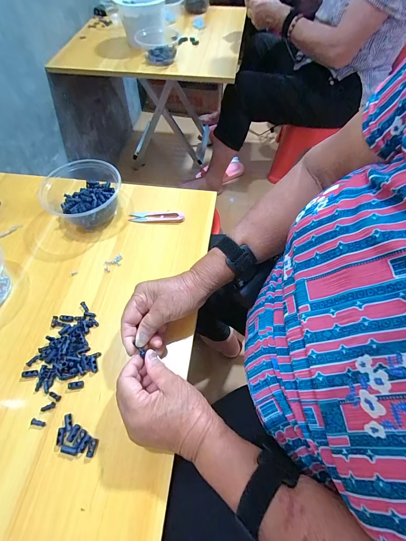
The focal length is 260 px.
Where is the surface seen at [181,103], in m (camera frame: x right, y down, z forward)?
(-0.124, -0.957, 1.463)

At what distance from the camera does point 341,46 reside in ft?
2.366

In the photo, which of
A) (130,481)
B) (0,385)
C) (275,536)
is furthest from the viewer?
(0,385)

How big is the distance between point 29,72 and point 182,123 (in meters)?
0.835

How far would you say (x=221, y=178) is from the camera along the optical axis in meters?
1.172

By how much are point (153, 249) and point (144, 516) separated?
0.350 metres

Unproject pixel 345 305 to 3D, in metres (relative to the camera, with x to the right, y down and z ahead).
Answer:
(0.106, 0.026, 0.190)

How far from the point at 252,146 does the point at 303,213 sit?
130.3 cm

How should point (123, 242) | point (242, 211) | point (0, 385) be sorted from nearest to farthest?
point (0, 385), point (123, 242), point (242, 211)

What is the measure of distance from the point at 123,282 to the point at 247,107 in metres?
0.864

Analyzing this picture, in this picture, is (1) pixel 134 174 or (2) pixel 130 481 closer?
(2) pixel 130 481

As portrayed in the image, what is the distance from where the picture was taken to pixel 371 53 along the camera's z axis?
753mm

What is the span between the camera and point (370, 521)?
15.5cm

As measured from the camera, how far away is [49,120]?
792mm

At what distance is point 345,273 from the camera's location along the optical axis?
192 millimetres

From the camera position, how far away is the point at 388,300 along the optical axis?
0.556ft

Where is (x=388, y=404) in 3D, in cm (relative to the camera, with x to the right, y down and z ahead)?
(11.1, 8.0, 15.3)

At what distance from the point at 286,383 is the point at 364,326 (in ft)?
0.348

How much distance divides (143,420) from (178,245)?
0.277 meters

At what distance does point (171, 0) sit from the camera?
35.08 inches

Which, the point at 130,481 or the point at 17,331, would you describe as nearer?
the point at 130,481

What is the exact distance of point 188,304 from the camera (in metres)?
0.325
